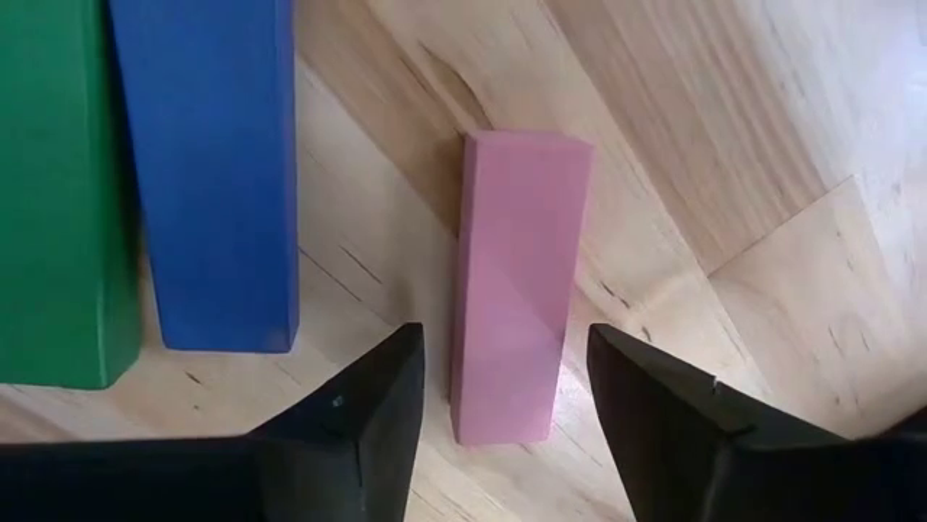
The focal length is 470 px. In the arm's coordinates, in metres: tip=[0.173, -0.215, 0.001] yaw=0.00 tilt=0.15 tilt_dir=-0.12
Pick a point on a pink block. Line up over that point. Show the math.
Pink block: at (514, 276)
Spot straight below the gripper: (520, 341)
Error right in the image ≈ -0.002 m
Error up in the image ≈ 0.018 m
Image right, in the arm's axes = (cos(yaw), sin(yaw)) = (cos(0.00), sin(0.00)) = (1.000, 0.000)
Image up, in the arm's axes = (-sin(yaw), cos(yaw)) = (0.000, 1.000)
Move = error right · image right + error up · image up = -0.002 · (1.000, 0.000) + 0.018 · (0.000, 1.000) = (-0.002, 0.018) m
New position = tip + move = (0.173, -0.215) + (-0.002, 0.018) = (0.171, -0.197) m
Length of the move = √((-0.002)² + 0.018²) = 0.018 m
Lined up to begin with (within 0.02 m)? 0.018 < 0.02, so yes
